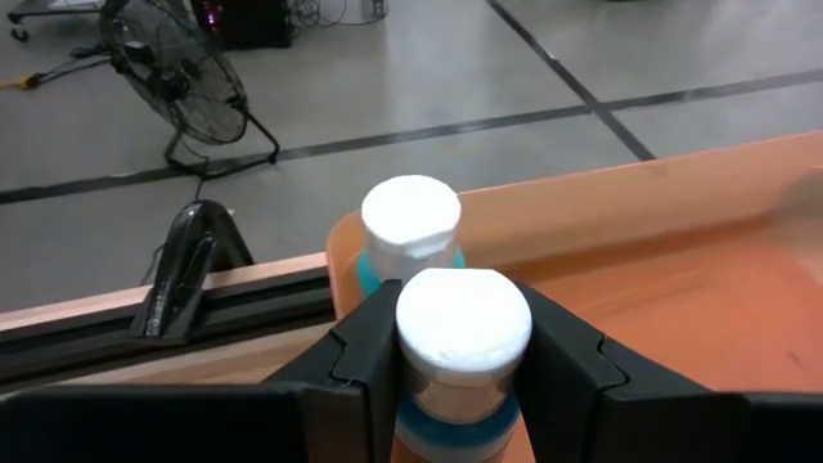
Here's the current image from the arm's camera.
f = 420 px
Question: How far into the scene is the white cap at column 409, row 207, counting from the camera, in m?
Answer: Maybe 0.111 metres.

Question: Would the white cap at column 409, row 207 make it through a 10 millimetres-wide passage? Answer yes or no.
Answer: no

